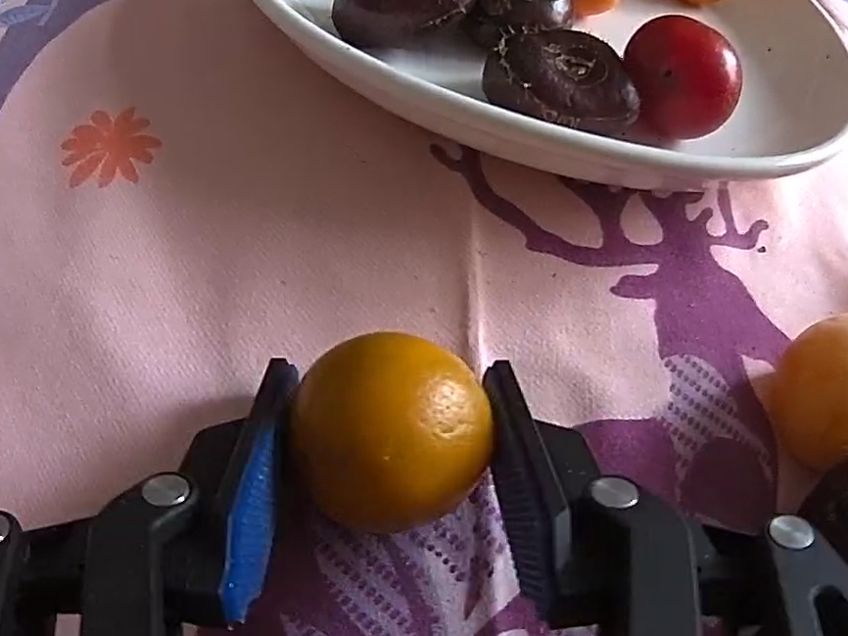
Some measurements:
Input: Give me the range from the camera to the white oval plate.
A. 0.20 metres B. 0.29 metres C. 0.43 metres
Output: A
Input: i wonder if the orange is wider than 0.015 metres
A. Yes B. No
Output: A
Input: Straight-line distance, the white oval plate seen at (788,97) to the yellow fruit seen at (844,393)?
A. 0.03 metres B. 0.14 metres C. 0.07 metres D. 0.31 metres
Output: B
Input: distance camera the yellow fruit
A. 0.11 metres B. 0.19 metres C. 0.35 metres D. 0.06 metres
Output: A
